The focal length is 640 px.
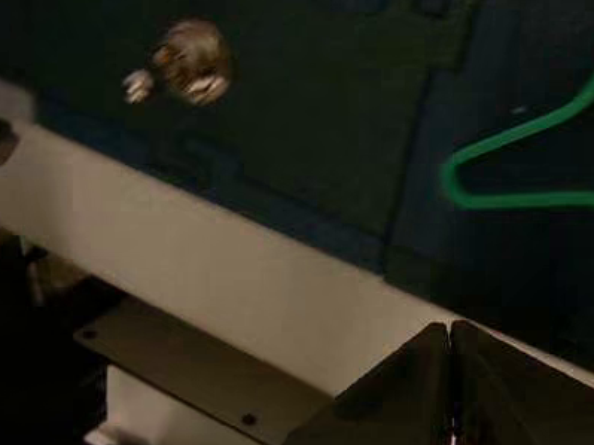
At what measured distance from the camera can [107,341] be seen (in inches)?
19.98

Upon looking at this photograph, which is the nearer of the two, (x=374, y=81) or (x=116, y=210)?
(x=374, y=81)

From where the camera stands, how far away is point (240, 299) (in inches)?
11.45

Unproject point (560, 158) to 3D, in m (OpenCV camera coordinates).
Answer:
(0.046, -0.011, 0.104)

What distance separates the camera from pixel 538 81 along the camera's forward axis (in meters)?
0.10

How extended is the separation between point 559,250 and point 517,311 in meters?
0.02

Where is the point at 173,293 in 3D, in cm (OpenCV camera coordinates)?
(-5.6, 3.4, 31.3)

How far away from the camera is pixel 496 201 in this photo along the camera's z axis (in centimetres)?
11.4

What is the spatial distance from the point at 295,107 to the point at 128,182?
184 millimetres

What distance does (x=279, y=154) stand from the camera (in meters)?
0.14

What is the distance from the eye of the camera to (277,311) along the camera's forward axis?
0.924ft

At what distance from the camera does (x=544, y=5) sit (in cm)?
9.7

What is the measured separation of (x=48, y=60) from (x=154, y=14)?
37mm

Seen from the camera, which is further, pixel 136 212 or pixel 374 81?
pixel 136 212

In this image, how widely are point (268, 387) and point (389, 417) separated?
0.40 metres

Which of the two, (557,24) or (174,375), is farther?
(174,375)

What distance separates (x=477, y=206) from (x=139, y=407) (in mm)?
432

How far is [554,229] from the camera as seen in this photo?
0.358ft

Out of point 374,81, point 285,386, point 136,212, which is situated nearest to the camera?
point 374,81

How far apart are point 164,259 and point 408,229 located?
0.20 m

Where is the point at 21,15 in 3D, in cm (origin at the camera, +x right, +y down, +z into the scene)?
(-6.4, -4.9, 16.6)

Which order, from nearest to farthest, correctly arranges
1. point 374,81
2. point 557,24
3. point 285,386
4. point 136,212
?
point 557,24, point 374,81, point 136,212, point 285,386

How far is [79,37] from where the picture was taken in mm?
158
